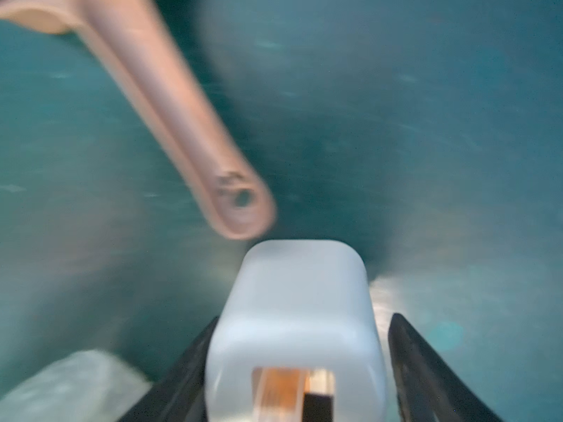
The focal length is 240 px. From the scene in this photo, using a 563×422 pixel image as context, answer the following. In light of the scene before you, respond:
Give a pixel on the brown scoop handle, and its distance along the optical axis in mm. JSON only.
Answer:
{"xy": [183, 127], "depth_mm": 86}

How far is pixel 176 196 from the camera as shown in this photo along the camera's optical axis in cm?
11.0

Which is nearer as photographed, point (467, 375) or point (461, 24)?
point (461, 24)

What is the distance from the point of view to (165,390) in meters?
0.074

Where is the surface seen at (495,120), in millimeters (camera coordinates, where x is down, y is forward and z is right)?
(-34, 86, 85)

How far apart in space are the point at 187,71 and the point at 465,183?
122 mm

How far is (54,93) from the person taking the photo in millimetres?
107

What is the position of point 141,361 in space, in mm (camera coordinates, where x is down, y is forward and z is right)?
(73, 132, -72)

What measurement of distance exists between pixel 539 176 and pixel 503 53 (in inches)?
1.90

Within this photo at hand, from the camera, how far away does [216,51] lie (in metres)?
0.094

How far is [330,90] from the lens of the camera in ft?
0.302

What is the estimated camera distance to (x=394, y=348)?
8.5 cm

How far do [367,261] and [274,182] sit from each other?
0.053 metres

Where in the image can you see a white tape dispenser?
[293, 285]

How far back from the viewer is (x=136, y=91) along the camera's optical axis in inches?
3.30

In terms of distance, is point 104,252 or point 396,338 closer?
point 396,338

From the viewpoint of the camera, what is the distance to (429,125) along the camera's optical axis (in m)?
0.090

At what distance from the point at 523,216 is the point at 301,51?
0.113 meters
